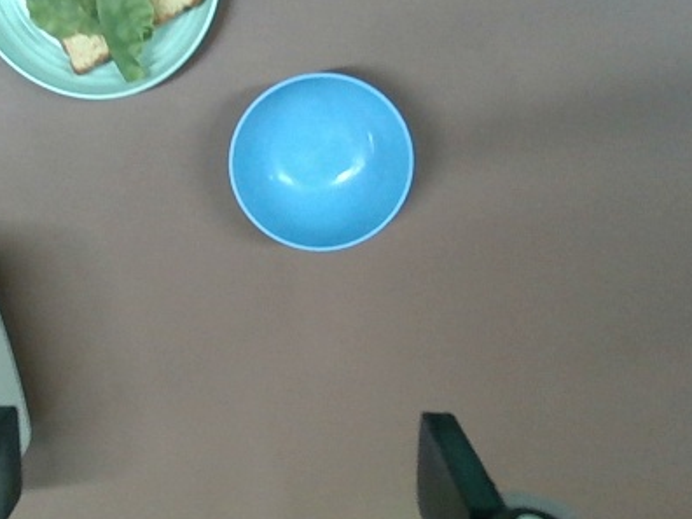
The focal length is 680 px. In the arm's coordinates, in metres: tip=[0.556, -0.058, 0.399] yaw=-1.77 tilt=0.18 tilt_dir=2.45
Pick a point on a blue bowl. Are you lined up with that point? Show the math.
Blue bowl: pixel (322, 149)
Spot straight below the gripper: (292, 149)
Offset right in the image ~ 0.025 m
Offset up in the image ~ 0.000 m
Image right, in the arm's axes = (cos(yaw), sin(yaw)) = (cos(-1.77), sin(-1.77)) = (-0.198, -0.980)
Image up, in the arm's axes = (-sin(yaw), cos(yaw)) = (0.980, -0.198)
Move = offset right * image right + offset up * image up = 0.025 * (-0.198, -0.980) + 0.000 * (0.980, -0.198) = (-0.005, -0.025) m
Goal = tip + move = (0.556, -0.058) + (-0.005, -0.025) = (0.551, -0.083) m
Length of the move = sqrt((-0.005)**2 + (-0.025)**2) = 0.025 m
Lined up (within 0.02 m)? 0.025 >= 0.02, so no
